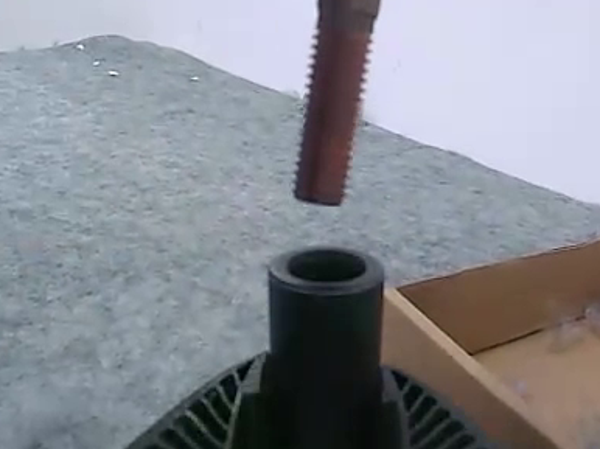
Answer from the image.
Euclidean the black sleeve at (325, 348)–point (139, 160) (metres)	0.367
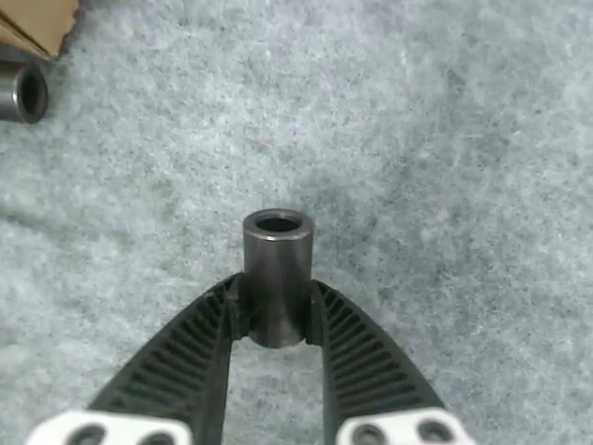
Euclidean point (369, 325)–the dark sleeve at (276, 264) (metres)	0.029
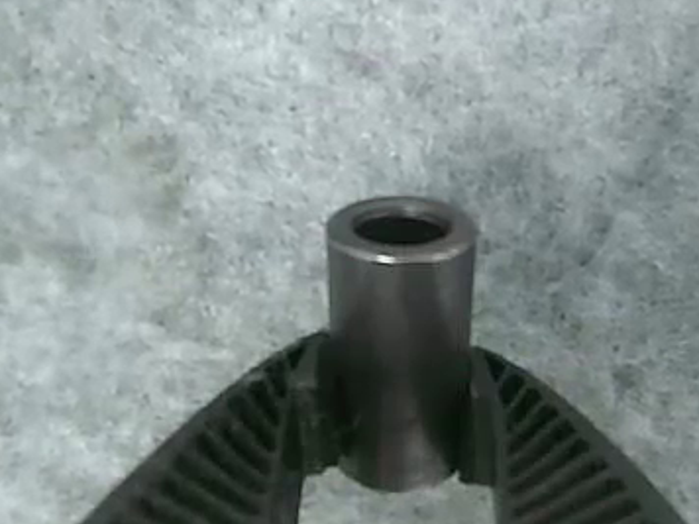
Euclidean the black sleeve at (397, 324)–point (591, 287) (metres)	0.046
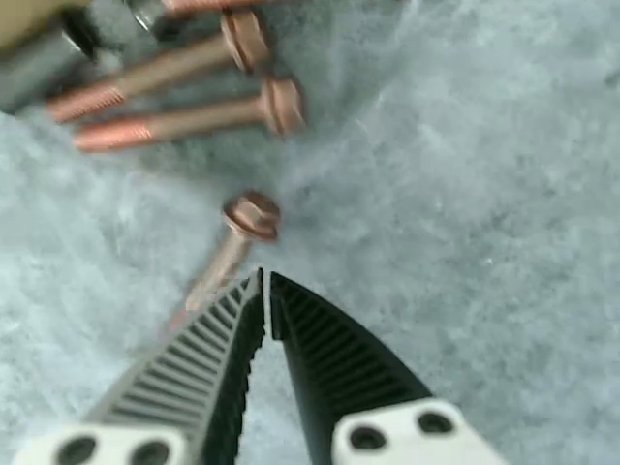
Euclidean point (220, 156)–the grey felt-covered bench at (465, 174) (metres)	0.081
